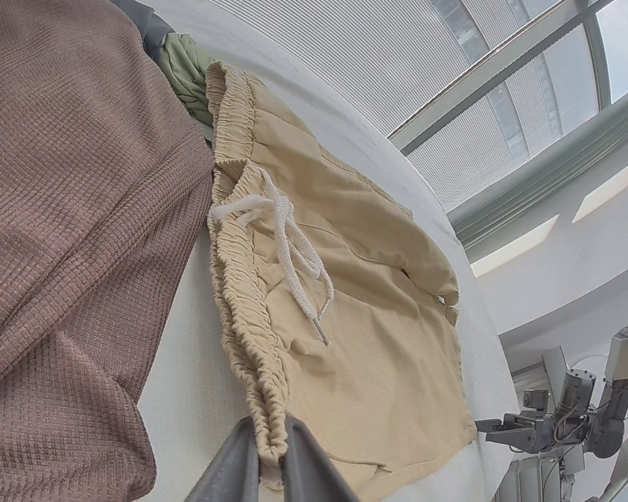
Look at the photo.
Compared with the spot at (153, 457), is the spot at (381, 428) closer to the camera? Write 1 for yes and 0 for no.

0

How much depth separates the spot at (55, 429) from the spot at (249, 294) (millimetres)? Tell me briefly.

The difference in camera distance, the spot at (249, 294) minus the spot at (55, 429), is 77 mm.

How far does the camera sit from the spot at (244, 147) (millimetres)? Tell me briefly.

The spot at (244, 147) is at a depth of 184 mm.

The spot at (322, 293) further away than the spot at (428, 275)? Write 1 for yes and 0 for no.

0

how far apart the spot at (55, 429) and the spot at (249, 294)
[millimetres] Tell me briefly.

The spot at (55, 429) and the spot at (249, 294) are 99 mm apart.

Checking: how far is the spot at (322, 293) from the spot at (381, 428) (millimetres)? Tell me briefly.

The distance separating the spot at (322, 293) and the spot at (381, 428) is roughly 113 mm.

